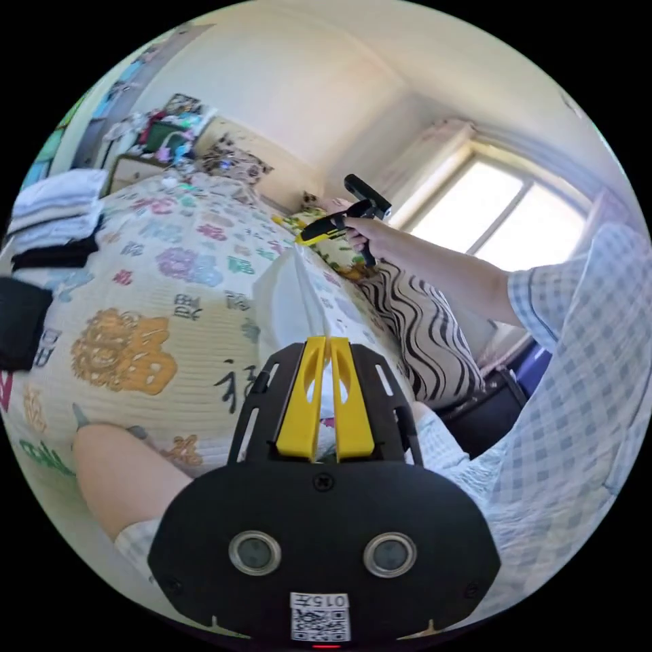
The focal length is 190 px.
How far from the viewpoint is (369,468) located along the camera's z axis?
1.90 inches

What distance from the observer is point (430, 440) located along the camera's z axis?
36.2 cm

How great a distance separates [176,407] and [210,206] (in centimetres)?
93.6

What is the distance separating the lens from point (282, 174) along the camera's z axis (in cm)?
140.1

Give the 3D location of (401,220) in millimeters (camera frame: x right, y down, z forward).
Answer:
(686, -1054, 1548)

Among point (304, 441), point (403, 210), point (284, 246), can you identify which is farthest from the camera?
point (403, 210)

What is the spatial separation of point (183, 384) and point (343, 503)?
0.271 m

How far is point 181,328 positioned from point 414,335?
0.776 meters

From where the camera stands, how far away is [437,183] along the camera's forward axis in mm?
1266

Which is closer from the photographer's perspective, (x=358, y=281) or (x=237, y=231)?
(x=237, y=231)

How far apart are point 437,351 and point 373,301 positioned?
565 mm

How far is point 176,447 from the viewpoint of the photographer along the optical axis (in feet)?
0.527

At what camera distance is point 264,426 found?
0.066 metres

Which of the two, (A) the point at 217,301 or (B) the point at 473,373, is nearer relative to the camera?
(A) the point at 217,301

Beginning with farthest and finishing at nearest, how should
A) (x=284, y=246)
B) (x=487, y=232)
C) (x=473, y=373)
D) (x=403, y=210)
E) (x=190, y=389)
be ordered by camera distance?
(x=403, y=210) > (x=487, y=232) > (x=284, y=246) > (x=473, y=373) > (x=190, y=389)

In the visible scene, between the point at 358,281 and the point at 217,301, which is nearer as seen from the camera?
the point at 217,301

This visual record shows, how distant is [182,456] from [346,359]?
0.244m

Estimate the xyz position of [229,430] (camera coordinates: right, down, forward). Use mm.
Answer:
(-136, 134, 220)

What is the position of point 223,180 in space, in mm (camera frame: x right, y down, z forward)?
(-733, -1041, 940)

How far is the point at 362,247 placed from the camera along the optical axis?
14.58 inches

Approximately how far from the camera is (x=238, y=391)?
0.265 meters

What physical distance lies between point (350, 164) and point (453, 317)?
189.7 cm

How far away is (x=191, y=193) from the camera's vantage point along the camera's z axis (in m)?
0.666
